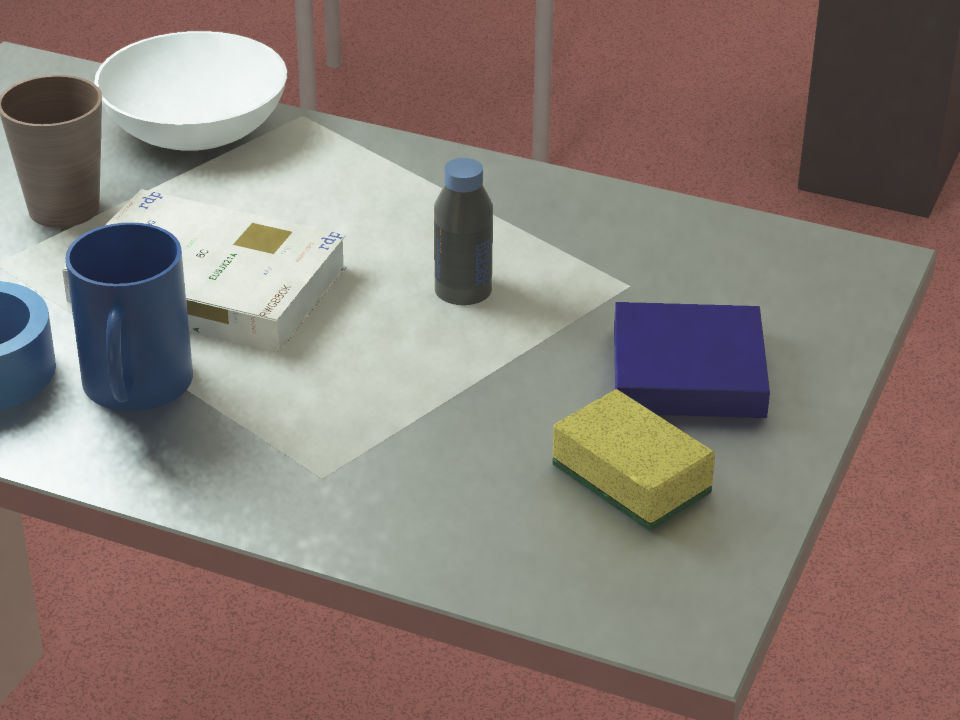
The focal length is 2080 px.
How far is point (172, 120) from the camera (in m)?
1.886
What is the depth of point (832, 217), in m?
3.376
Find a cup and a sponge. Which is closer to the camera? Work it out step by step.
Cup: pixel (56, 149), depth ≈ 169.4 cm
Sponge: pixel (633, 459), depth ≈ 145.0 cm
Compare the depths: 145.0 < 169.4
Closer to the camera: sponge
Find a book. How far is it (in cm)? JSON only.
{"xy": [242, 268], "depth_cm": 164.6}
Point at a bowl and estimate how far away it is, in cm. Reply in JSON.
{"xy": [191, 88], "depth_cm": 192.0}
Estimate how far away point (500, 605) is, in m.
1.385
